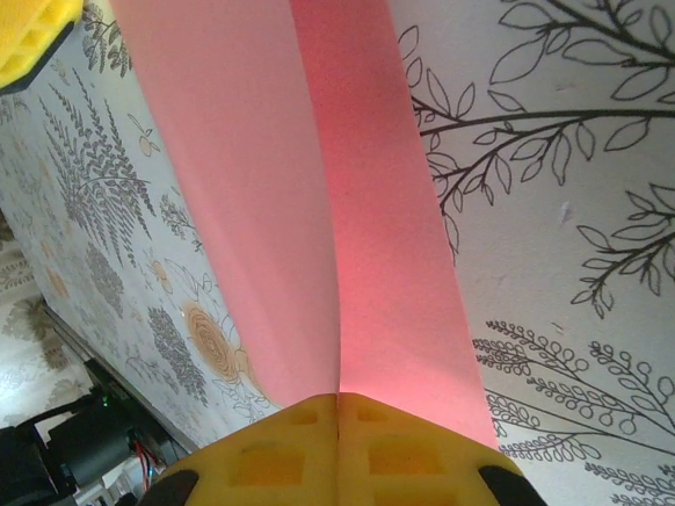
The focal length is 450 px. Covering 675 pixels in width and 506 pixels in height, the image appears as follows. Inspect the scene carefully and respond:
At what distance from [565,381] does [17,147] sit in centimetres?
38.8

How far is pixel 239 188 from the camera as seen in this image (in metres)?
0.131

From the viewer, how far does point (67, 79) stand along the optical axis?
0.197m

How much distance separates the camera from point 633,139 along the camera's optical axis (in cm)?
5.9

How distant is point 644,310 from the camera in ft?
0.219

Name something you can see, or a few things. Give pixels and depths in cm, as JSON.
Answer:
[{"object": "paper", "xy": [305, 197], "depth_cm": 11.0}]

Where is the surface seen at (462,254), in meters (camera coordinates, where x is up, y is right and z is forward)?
(0.000, 0.023, 0.086)

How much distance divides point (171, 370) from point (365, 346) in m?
0.201

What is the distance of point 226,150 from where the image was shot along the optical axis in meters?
0.127

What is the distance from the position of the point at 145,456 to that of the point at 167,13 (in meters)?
0.414

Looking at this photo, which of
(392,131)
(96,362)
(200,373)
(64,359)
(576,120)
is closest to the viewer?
(576,120)

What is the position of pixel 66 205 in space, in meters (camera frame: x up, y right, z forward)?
(0.031, -0.180, 0.295)

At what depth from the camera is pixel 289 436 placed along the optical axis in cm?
7.2

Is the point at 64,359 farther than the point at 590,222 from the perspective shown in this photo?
Yes

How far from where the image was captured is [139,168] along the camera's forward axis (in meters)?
0.180

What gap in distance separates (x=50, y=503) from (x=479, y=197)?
1.429ft

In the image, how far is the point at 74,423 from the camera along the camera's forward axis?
0.406m

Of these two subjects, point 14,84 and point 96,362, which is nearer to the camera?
point 14,84
